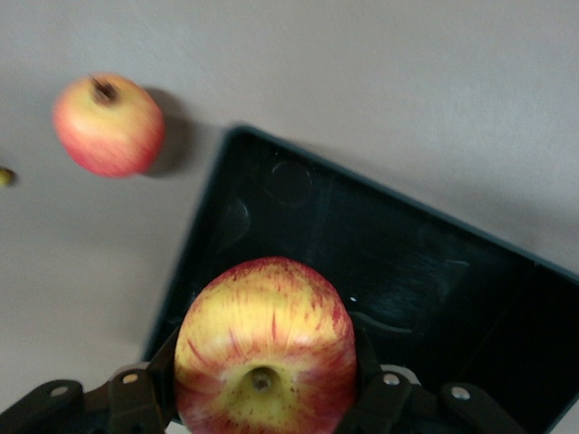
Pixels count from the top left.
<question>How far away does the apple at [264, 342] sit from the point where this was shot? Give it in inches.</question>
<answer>4.4 inches.</answer>
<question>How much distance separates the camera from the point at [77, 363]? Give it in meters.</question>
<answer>0.395 meters.</answer>
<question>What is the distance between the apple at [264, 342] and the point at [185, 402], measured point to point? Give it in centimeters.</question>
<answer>3.6 centimeters.</answer>
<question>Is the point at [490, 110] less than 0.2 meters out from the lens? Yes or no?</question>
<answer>No.</answer>
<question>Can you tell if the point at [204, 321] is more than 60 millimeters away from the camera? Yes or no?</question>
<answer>Yes.</answer>
